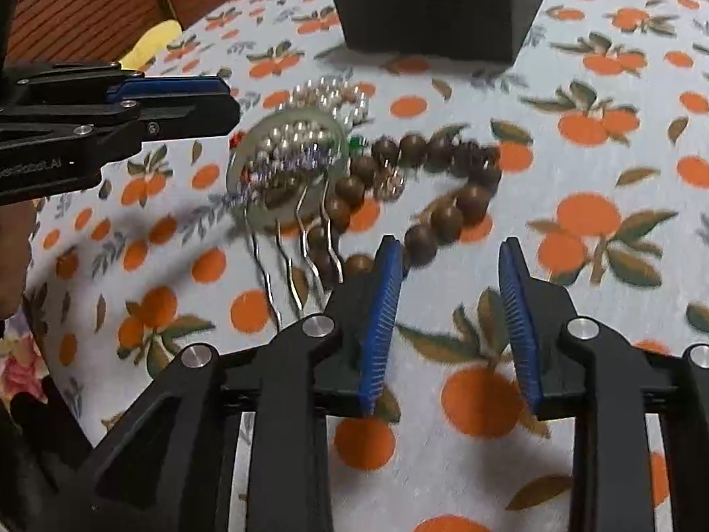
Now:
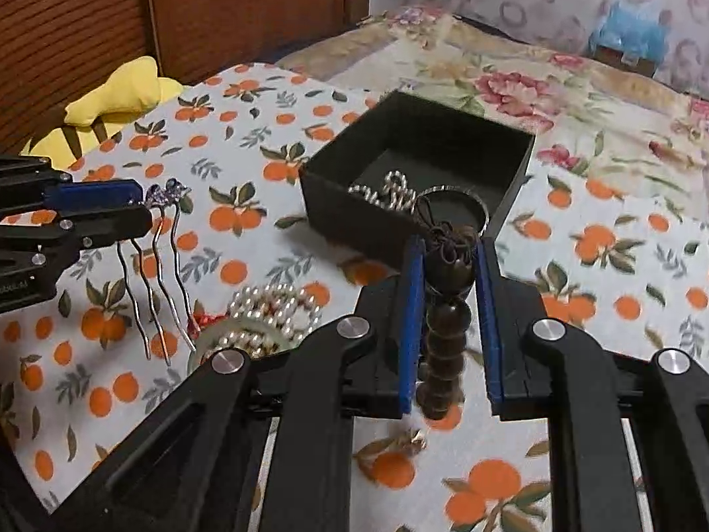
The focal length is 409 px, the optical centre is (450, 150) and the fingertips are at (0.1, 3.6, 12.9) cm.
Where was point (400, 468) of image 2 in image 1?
[473, 220]
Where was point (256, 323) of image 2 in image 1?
[300, 110]
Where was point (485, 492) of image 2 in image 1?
[581, 230]
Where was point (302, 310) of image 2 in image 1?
[348, 104]
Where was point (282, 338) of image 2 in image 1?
[331, 120]
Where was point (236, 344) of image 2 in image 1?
[281, 142]
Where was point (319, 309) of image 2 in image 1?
[366, 97]
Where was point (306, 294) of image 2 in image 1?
[351, 87]
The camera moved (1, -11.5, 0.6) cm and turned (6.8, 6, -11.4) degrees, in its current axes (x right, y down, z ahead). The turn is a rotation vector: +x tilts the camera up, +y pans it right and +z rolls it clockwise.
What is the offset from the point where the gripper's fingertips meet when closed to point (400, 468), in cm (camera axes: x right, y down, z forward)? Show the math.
In image 1: (473, 220)
Lens distortion: too large to triangulate
Depth ≈ 16.2 cm
Right of the camera ≈ -2.6 cm
Down from the camera ≈ 16.4 cm
Offset = (right, down, depth) − fingertips = (-2.6, 16.4, 16.2) − (0.1, 3.6, 12.9) = (-2.7, 12.8, 3.3) cm
Between the fingers? no
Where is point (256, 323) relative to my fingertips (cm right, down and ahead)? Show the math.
In image 1: (300, 110)
Lens distortion: too large to triangulate
Depth ≈ 20.1 cm
Right of the camera ≈ -11.2 cm
Down from the camera ≈ 10.0 cm
Offset = (right, down, depth) − fingertips = (-11.2, 10.0, 20.1) − (0.1, 3.6, 12.9) = (-11.3, 6.4, 7.2) cm
Between the fingers? no
